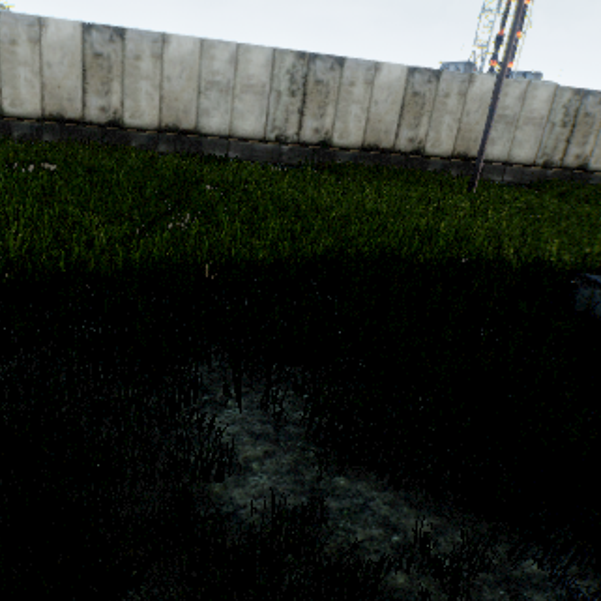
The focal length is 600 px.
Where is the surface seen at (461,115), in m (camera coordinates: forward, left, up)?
(23.31, -5.79, 6.71)

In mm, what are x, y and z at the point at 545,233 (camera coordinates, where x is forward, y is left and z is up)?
(13469, -5147, 1375)

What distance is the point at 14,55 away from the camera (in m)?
18.0

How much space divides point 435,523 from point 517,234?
9.91m

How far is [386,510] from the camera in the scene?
14.4 ft

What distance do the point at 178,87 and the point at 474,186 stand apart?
995cm

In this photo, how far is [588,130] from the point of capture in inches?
993

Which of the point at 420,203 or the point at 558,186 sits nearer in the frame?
the point at 420,203

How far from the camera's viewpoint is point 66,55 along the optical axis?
18.5 m

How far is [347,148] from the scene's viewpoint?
73.4ft

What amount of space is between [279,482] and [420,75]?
2047 cm

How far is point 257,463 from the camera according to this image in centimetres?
469

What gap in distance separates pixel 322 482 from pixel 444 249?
800 cm

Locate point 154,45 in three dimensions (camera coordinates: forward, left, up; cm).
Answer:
(1920, 467, 796)

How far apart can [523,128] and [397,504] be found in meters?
22.7

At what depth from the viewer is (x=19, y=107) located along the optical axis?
60.8 ft

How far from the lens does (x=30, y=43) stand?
712 inches

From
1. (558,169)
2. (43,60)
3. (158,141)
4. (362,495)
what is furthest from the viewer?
(558,169)

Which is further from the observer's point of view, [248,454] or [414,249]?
[414,249]

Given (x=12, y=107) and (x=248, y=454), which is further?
(x=12, y=107)

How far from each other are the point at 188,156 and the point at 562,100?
14.8 m

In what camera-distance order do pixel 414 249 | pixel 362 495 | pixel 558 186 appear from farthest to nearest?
pixel 558 186 → pixel 414 249 → pixel 362 495

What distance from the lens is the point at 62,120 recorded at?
62.5ft
